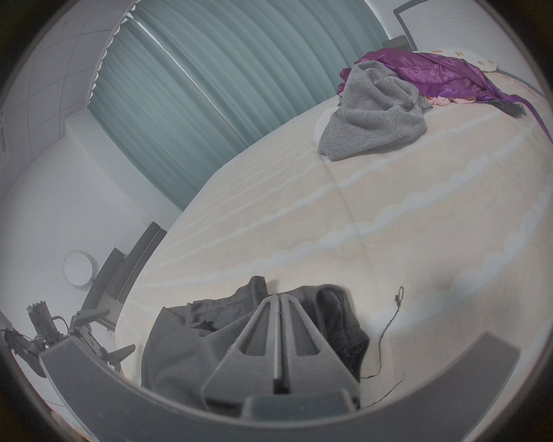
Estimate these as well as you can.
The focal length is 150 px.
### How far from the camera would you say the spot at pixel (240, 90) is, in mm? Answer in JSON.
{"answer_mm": 1053}

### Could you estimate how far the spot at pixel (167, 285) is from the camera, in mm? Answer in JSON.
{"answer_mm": 289}

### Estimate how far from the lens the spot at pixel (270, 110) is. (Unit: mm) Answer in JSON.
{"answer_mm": 1168}

